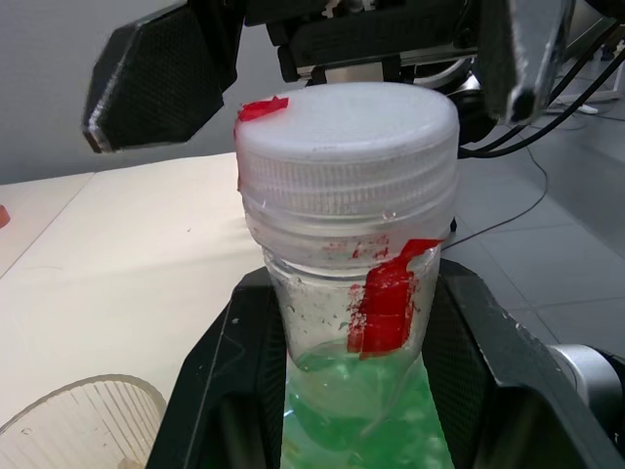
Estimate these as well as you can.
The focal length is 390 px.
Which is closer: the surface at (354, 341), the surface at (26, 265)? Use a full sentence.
Weighing the surface at (354, 341) against the surface at (26, 265) for camera distance, the nearer is the surface at (354, 341).
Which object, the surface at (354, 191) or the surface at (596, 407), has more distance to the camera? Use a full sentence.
Comparing how far the surface at (354, 191) and the surface at (596, 407) are from the camera, the farther is the surface at (596, 407).
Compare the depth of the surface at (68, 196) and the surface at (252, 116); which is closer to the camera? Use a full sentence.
Between the surface at (68, 196) and the surface at (252, 116), the one more in the foreground is the surface at (252, 116).
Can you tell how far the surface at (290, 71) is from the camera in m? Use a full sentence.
The scene depth at the surface at (290, 71) is 0.120 meters.
